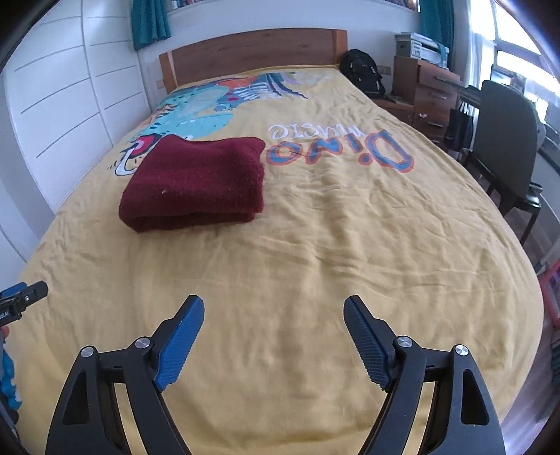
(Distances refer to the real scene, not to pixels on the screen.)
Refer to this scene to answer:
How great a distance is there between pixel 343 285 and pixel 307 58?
180.0 cm

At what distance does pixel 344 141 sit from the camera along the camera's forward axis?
0.474 m

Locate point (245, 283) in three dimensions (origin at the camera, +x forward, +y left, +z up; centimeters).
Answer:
(25.4, 3.6, -5.3)

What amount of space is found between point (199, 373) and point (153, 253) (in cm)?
19.9

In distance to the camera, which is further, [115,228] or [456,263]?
[115,228]

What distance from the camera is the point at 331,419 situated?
146 millimetres

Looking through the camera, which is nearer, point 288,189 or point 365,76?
point 288,189

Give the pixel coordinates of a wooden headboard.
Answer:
(252, 53)

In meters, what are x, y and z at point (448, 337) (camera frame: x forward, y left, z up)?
(0.173, -0.202, -0.116)

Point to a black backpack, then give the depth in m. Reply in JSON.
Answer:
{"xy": [361, 74], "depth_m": 1.175}

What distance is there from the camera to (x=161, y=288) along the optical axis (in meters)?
0.257

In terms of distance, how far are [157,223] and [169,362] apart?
12.10 inches

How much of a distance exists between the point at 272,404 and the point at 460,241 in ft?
1.141

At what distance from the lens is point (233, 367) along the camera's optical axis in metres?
0.190

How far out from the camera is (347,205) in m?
0.306

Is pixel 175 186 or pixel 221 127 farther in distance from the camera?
pixel 221 127

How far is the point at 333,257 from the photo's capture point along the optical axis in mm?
262

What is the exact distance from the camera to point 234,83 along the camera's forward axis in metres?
1.167

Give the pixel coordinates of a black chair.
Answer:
(504, 140)

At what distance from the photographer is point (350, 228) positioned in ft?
0.926
